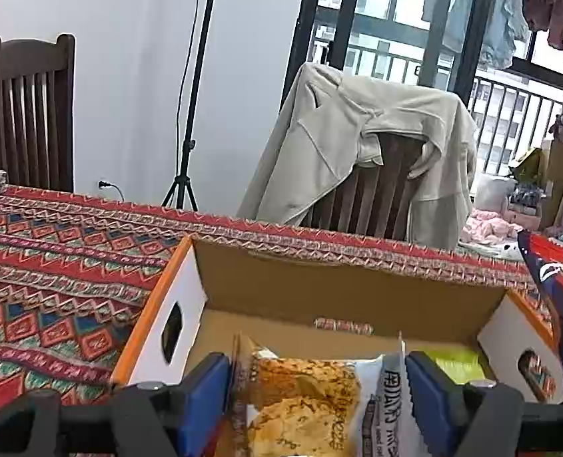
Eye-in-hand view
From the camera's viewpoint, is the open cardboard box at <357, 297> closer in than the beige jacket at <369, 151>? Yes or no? yes
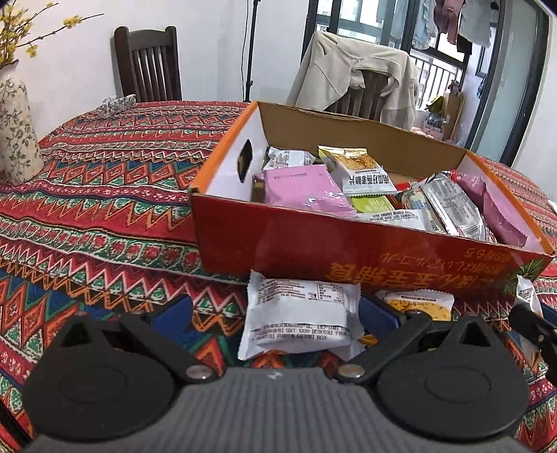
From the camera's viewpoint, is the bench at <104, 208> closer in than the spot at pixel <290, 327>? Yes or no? no
